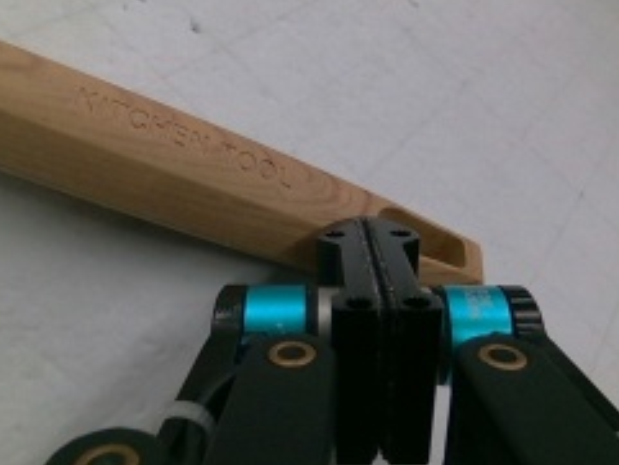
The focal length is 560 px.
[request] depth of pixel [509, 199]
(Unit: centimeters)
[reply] 15.6
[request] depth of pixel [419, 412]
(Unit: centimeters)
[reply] 7.8
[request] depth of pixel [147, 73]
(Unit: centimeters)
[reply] 12.7
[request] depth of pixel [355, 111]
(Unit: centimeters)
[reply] 14.8
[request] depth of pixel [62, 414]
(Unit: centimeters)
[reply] 8.7
